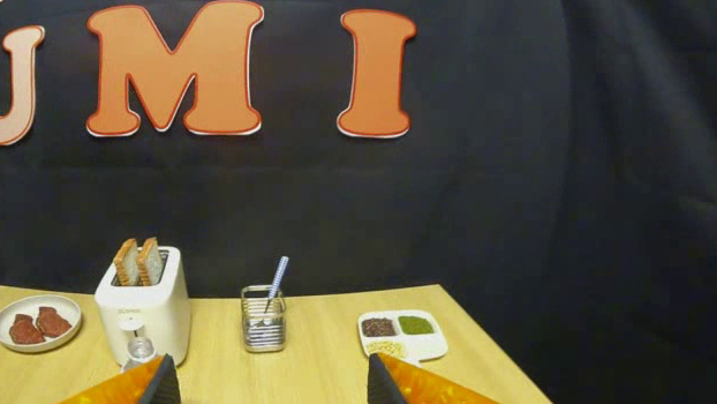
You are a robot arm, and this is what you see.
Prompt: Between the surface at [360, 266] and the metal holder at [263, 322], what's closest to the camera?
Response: the metal holder at [263, 322]

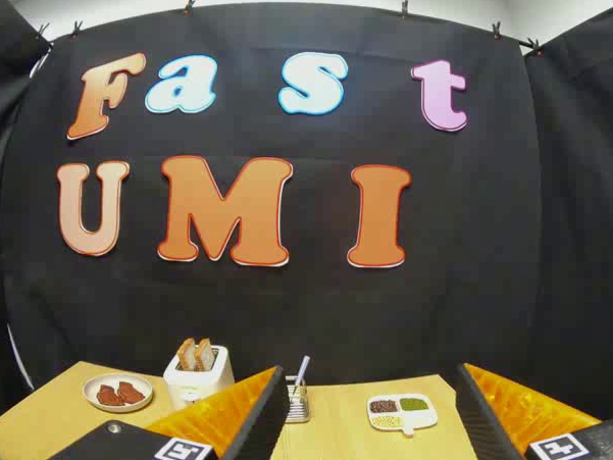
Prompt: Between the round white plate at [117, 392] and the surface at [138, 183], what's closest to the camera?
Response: the round white plate at [117, 392]

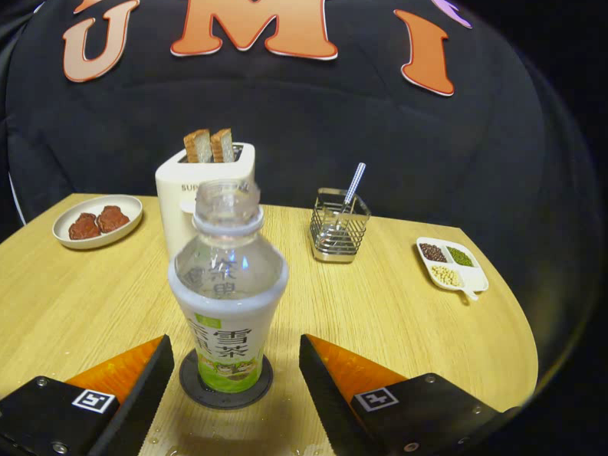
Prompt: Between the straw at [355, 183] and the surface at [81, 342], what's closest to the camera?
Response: the surface at [81, 342]

